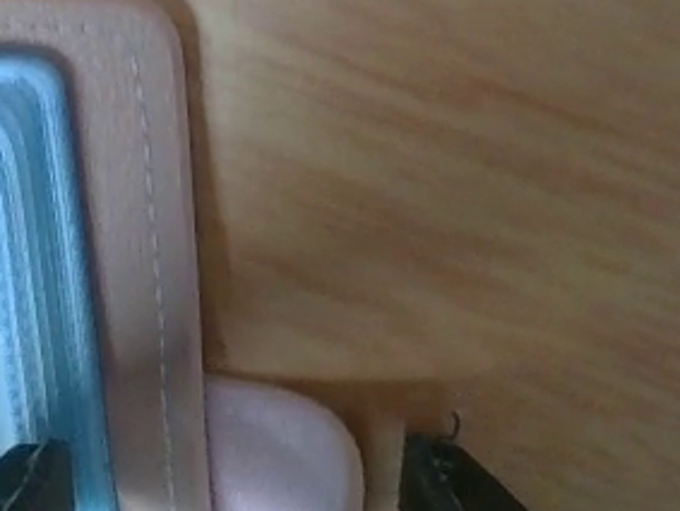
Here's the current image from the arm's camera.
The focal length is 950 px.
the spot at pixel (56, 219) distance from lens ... 8.5 cm
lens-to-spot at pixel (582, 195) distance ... 7.9 cm
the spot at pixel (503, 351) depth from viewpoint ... 8.8 cm
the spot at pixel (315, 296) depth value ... 8.9 cm
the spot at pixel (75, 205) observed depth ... 8.5 cm
